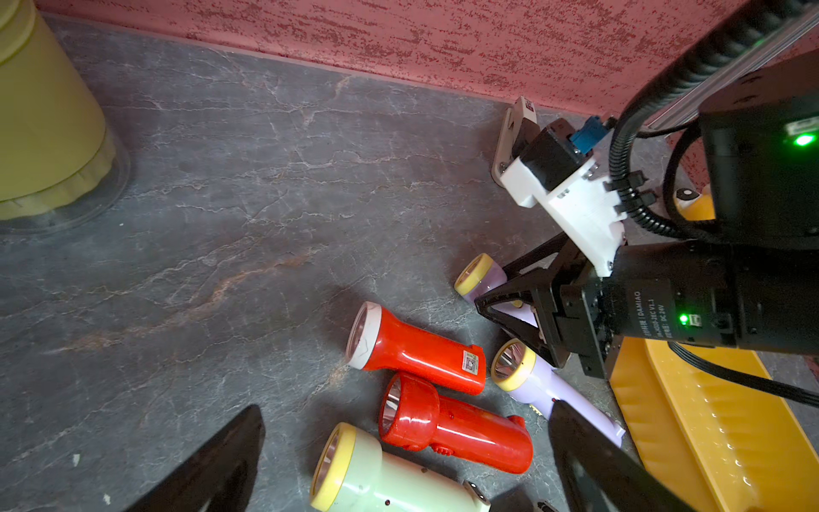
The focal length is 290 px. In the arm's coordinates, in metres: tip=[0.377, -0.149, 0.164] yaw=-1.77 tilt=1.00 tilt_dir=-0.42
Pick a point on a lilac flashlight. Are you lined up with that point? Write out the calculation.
Lilac flashlight: pixel (524, 376)
Where the gripper would land if lowered straight down: (344, 418)
Error right in the picture ≈ 0.140 m
Error up in the picture ≈ 0.027 m
Picture right, in the arm's axes = (cos(yaw), sin(yaw)) = (cos(-1.77), sin(-1.77)) = (-0.198, -0.980)
Picture up, in the arm's axes = (-sin(yaw), cos(yaw)) = (0.980, -0.198)
Move = error right × picture right + error up × picture up = 0.140 × (-0.198, -0.980) + 0.027 × (0.980, -0.198) = (-0.001, -0.143) m
Target = tip + move = (0.377, -0.149) + (-0.001, -0.143) = (0.376, -0.292) m
Length of the move = √((-0.001)² + (-0.143)²) = 0.143 m
Lined up (within 0.02 m)? 0.143 ≥ 0.02, so no
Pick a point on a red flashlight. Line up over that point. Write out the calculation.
Red flashlight: pixel (425, 420)
Where the gripper would land if lowered straight down: (344, 418)
Error right in the picture ≈ 0.051 m
Error up in the picture ≈ -0.002 m
Picture right, in the arm's axes = (cos(yaw), sin(yaw)) = (cos(-1.77), sin(-1.77)) = (-0.198, -0.980)
Picture up, in the arm's axes = (-sin(yaw), cos(yaw)) = (0.980, -0.198)
Move = error right × picture right + error up × picture up = 0.051 × (-0.198, -0.980) + (-0.002) × (0.980, -0.198) = (-0.012, -0.050) m
Target = tip + move = (0.377, -0.149) + (-0.012, -0.050) = (0.365, -0.199) m
Length of the move = √((-0.012)² + (-0.050)²) = 0.051 m
Already lined up (within 0.02 m)? 0.051 ≥ 0.02, so no
